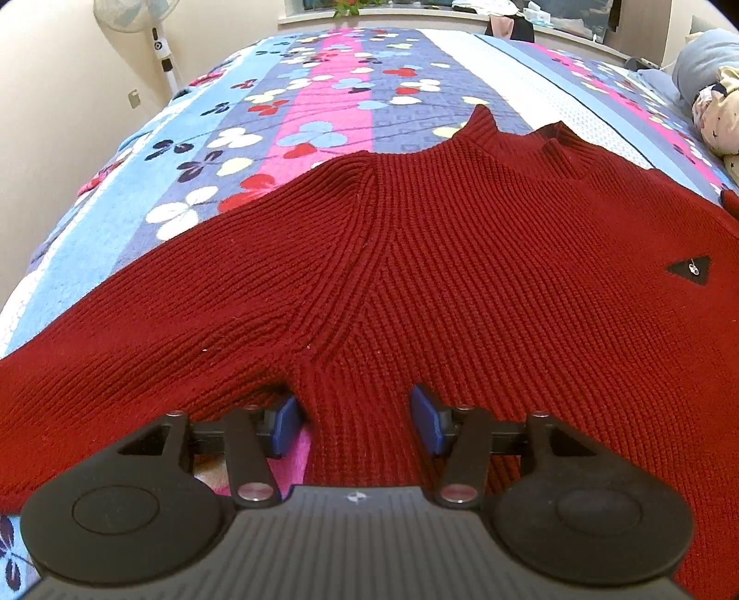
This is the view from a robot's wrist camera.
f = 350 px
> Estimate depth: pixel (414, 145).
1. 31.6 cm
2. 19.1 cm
1. 31.6 cm
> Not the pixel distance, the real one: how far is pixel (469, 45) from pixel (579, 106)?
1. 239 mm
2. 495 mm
2. 495 mm
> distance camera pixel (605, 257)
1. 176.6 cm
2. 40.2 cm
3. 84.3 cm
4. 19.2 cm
4. 19.2 cm
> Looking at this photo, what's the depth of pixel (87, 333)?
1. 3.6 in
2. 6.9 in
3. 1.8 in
2. 6.9 in
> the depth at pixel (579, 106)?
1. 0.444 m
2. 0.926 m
1. 0.444 m
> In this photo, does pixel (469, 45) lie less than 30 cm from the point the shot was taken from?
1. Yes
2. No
2. No
